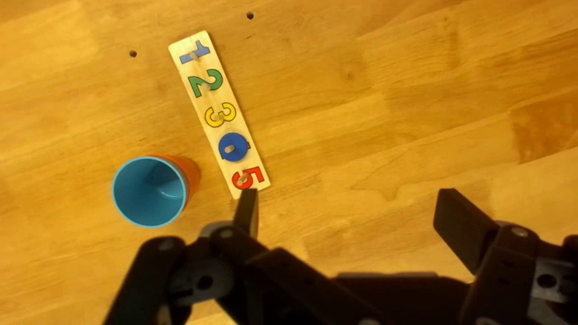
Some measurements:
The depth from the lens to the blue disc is 43.9 centimeters.
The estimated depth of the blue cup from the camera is 43.7 centimeters.
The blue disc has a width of 3.9 centimeters.
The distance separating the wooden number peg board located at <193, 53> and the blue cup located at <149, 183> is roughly 18.0 centimeters.
